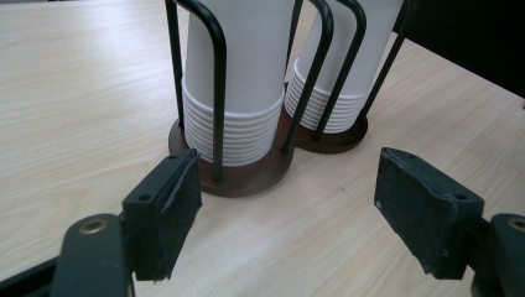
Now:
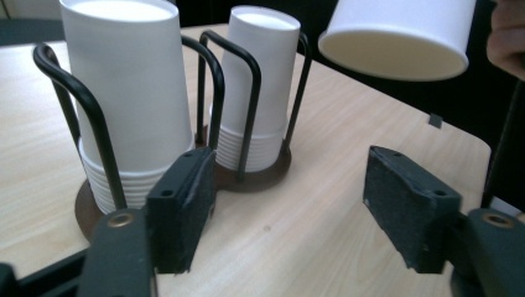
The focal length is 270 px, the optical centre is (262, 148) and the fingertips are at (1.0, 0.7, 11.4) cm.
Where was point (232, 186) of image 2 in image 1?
[308, 144]
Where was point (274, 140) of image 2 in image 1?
[359, 102]
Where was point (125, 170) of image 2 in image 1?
[228, 110]
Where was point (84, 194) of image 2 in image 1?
[176, 133]
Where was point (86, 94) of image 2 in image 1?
[215, 24]
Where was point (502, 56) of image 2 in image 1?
out of view
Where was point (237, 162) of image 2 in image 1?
[317, 122]
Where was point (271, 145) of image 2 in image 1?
[356, 107]
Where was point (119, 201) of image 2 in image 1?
[217, 141]
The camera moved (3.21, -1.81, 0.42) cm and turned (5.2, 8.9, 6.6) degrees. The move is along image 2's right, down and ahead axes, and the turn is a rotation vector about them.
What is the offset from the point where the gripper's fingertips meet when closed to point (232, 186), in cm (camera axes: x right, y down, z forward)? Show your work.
In image 1: (308, 144)
Lens distortion: small
Corrected for the turn = (308, 144) rotated by (-5.2, -8.9, -6.6) degrees = (266, 166)
Parallax in x = 266 - 232 = 34 px
Pixels from centre = 266 - 262 = 4 px
Depth = (focal length * move right - pixels from centre * move ahead) / parallax = (270 * 3.21 - 4 * 0.42) / 34 = (866.7 - 1.68) / 34 = 865.02 / 34 = 25.4 cm
Right of the camera = (x - centre x) * depth / focal length = (232 - 262) * 25.4 / 270 = -2.8 cm
Down from the camera = (y - centre y) * depth / focal length = (186 - 148) * 25.4 / 270 = 3.6 cm
From the fingertips = (right, down, depth) - fingertips = (-2.8, 3.6, 25.4) - (1.0, 0.7, 11.4) = (-3.8, 2.9, 14.0) cm
Between the fingers? no
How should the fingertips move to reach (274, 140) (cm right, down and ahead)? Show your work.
In image 1: (359, 102)
Lens distortion: small
Corrected for the turn = (359, 102) rotated by (-5.2, -8.9, -6.6) degrees = (309, 120)
Parallax in x = 309 - 274 = 35 px
Pixels from centre = 309 - 262 = 47 px
Depth = (focal length * move right - pixels from centre * move ahead) / parallax = (270 * 3.21 - 47 * 0.42) / 35 = (866.7 - 19.74) / 35 = 846.96 / 35 = 24.2 cm
Right of the camera = (x - centre x) * depth / focal length = (274 - 262) * 24.2 / 270 = 1.1 cm
Down from the camera = (y - centre y) * depth / focal length = (140 - 148) * 24.2 / 270 = -0.7 cm
From the fingertips = (right, down, depth) - fingertips = (1.1, -0.7, 24.2) - (1.0, 0.7, 11.4) = (0.1, -1.4, 12.8) cm
Between the fingers? no
